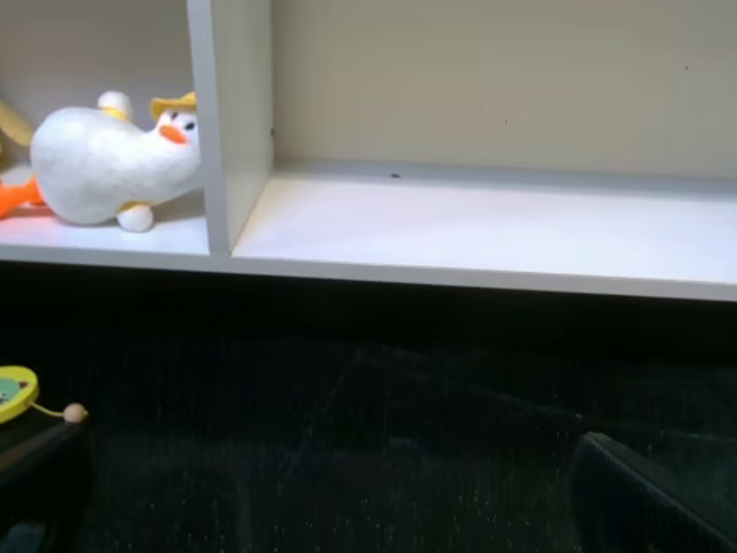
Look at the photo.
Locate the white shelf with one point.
<487, 231>
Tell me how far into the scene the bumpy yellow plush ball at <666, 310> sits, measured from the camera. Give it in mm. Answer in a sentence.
I can't find the bumpy yellow plush ball in this picture.
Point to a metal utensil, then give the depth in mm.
I can't answer that: there isn't a metal utensil in the photo.
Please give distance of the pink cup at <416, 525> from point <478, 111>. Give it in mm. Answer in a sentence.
I'd need a view that shows the pink cup, and this one doesn't.
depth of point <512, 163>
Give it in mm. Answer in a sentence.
I'd say 481 millimetres.
